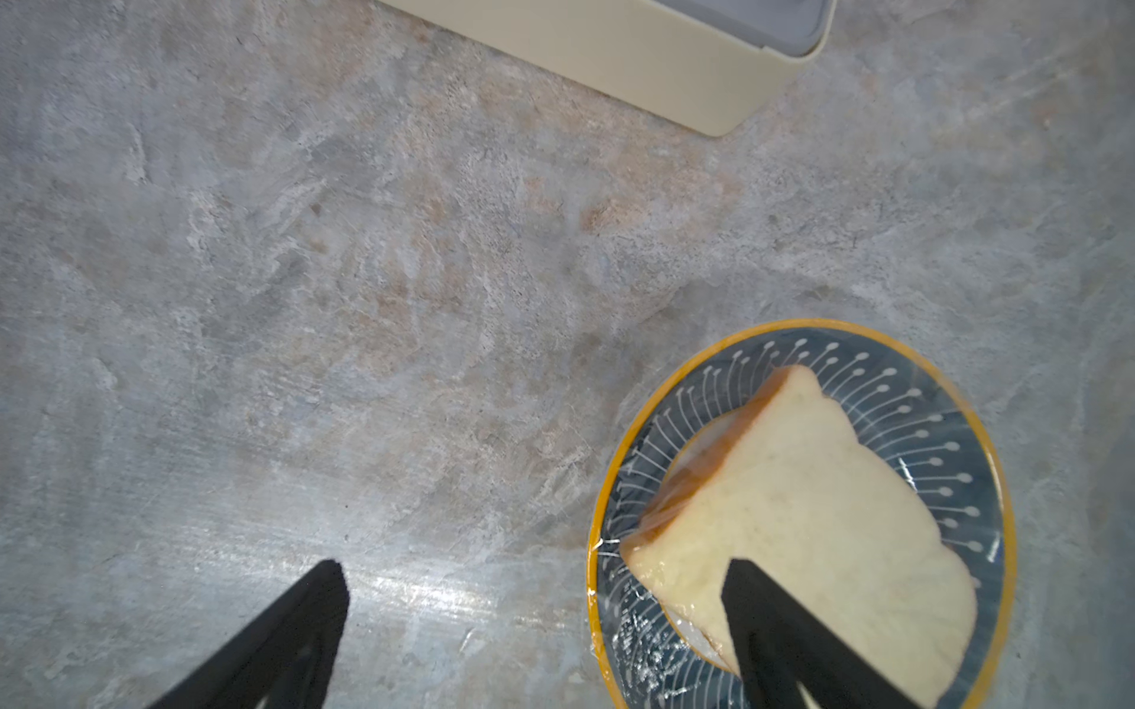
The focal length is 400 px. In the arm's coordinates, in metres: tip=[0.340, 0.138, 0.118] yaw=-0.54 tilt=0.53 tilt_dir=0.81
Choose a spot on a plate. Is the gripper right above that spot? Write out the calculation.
Plate: at (912, 417)
Spot straight below the gripper: (518, 473)
Error right in the picture ≈ 0.191 m
Error up in the picture ≈ 0.030 m
Picture right, in the arm's axes = (cos(yaw), sin(yaw)) = (cos(-0.54), sin(-0.54)) = (0.858, -0.514)
Picture up, in the arm's axes = (-sin(yaw), cos(yaw)) = (0.514, 0.858)
Move = error right * picture right + error up * picture up = 0.191 * (0.858, -0.514) + 0.030 * (0.514, 0.858) = (0.179, -0.072) m
New position = tip + move = (0.340, 0.138) + (0.179, -0.072) = (0.519, 0.066) m
Length of the move = sqrt(0.179^2 + (-0.072)^2) = 0.193 m
Lined up (within 0.02 m)? 0.193 >= 0.02, so no
